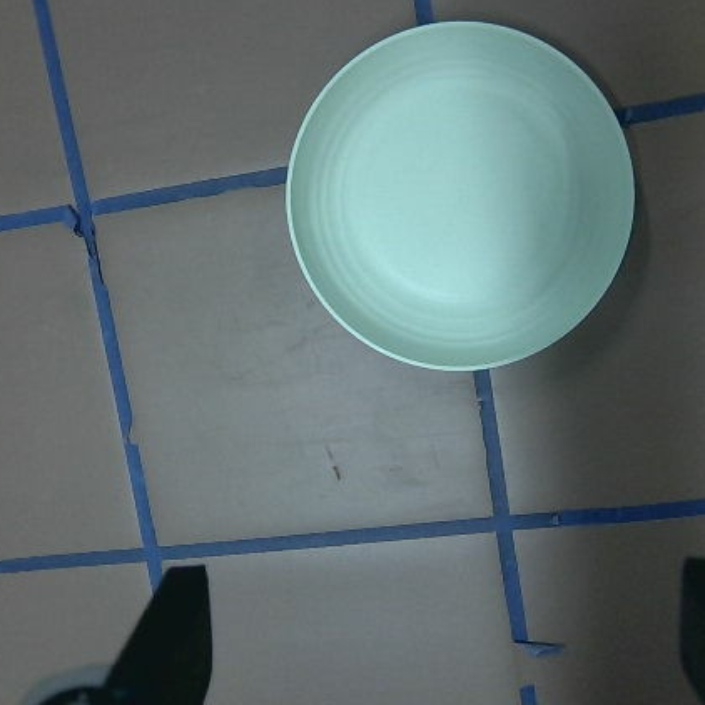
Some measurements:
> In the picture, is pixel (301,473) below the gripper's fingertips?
No.
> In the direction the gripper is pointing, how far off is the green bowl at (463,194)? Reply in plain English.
31.9 centimeters ahead.
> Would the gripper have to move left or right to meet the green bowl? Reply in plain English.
For the green bowl, it's right.
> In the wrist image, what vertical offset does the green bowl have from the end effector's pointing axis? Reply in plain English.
9.0 centimeters up.
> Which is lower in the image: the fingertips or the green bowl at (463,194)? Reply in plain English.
In the image, the fingertips appear lower than the green bowl at (463,194).
